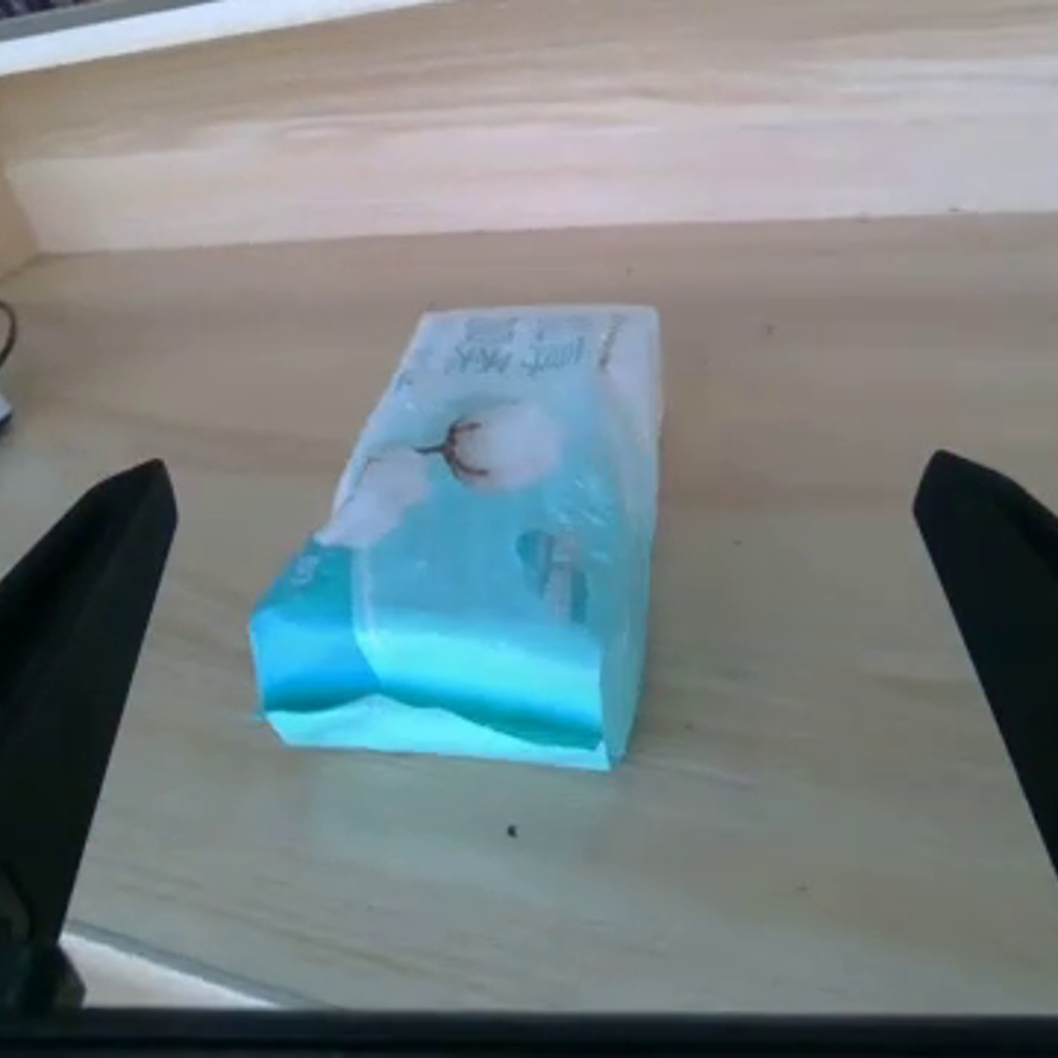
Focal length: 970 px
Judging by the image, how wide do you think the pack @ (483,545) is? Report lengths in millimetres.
Around 103 mm across.
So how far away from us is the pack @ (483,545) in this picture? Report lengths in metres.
It's about 0.287 m away.
